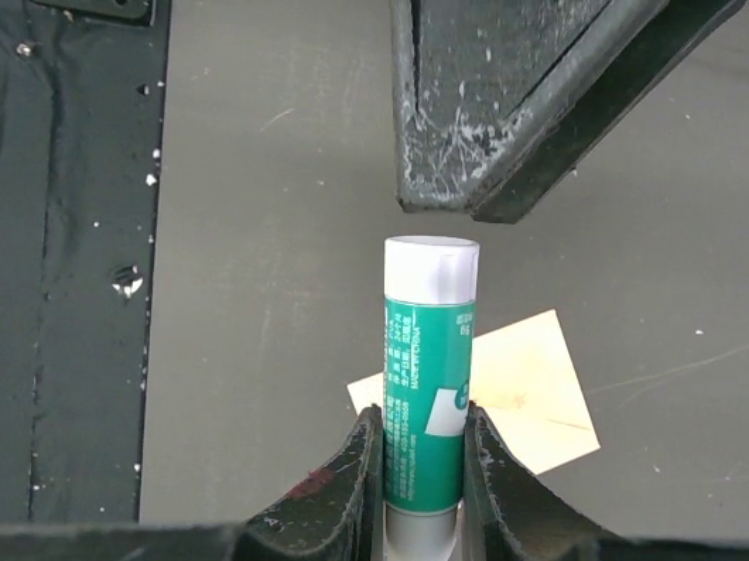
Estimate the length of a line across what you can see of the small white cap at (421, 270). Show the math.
Actual size: about 1.9 cm
Edges: (385, 270), (476, 270)
Apparent size = 476 - 385 = 91 px
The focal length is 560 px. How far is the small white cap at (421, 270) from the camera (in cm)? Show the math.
Depth = focal length * actual size / apparent size = 560 * 1.9 / 91 = 11.7 cm
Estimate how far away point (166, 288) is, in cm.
35.8
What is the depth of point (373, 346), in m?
0.39
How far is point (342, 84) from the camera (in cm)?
37.6
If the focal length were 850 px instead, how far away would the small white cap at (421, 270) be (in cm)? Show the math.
Depth = focal length * actual size / apparent size = 850 * 1.9 / 91 = 17.7 cm
